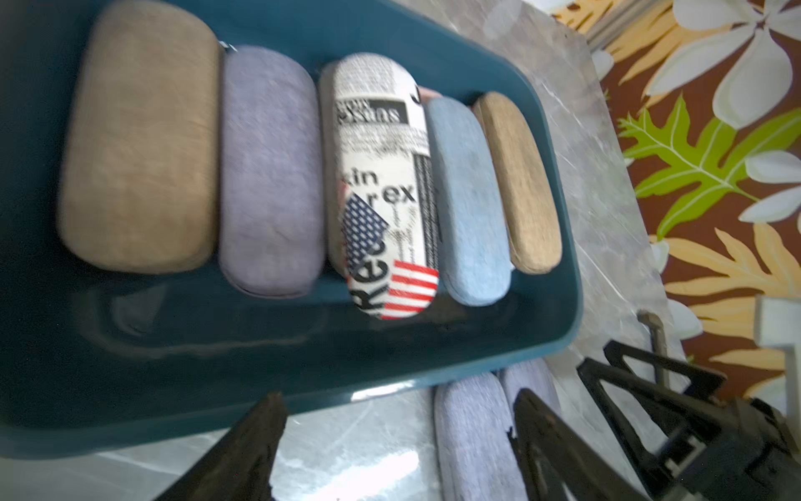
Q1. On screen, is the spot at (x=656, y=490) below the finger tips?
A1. yes

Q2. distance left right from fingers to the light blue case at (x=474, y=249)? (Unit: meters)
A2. 0.052 m to the right

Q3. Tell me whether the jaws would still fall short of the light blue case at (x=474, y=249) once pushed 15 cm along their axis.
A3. no

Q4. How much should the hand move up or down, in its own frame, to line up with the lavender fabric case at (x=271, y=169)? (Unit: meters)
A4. 0.051 m up

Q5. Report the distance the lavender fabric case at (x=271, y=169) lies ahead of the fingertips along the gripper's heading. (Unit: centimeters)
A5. 10.8 cm

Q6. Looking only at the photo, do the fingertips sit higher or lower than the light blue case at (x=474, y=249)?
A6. lower

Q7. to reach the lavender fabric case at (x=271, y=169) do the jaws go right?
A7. no

